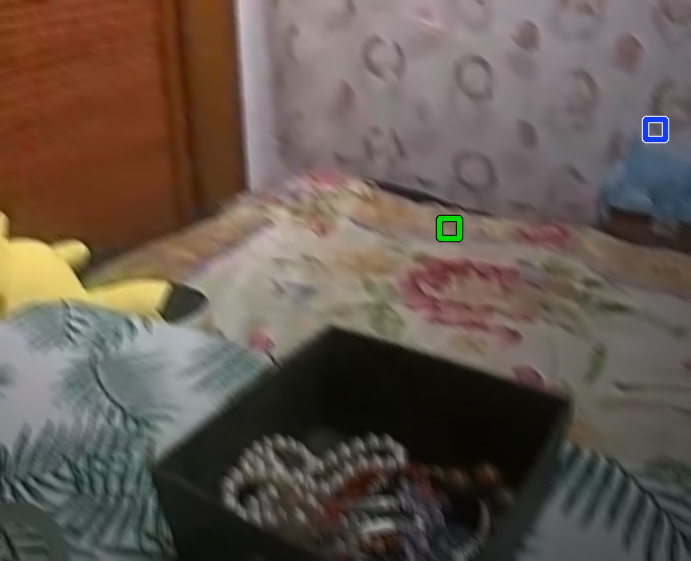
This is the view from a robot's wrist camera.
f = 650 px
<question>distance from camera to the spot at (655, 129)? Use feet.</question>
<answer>Maybe 6.0 feet.</answer>
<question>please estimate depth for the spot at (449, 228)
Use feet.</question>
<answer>The depth is 4.6 feet.</answer>
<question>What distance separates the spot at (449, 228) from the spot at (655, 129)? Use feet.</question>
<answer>Roughly 3.0 feet.</answer>
